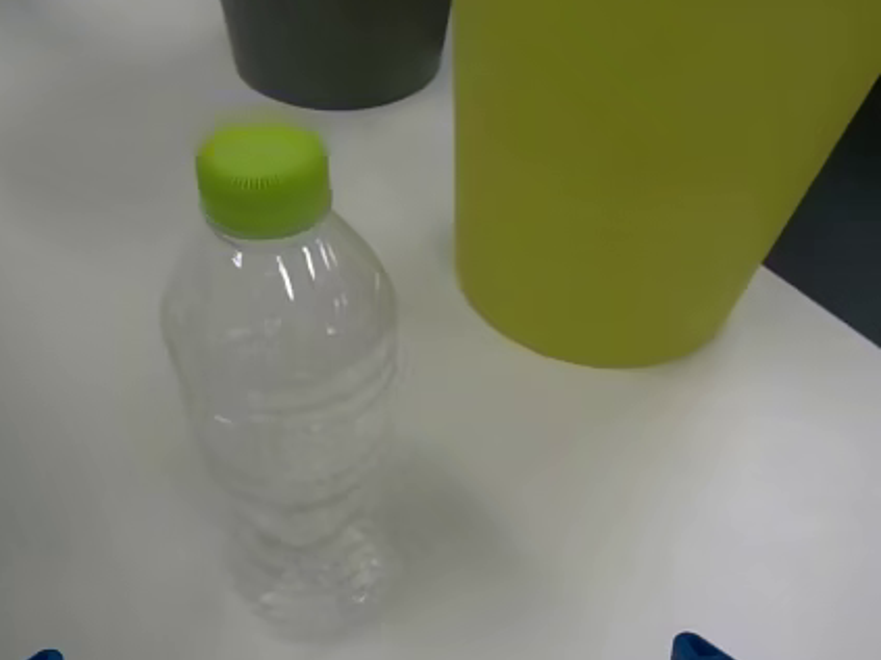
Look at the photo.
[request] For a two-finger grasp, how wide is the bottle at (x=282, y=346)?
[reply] ~0.060 m.
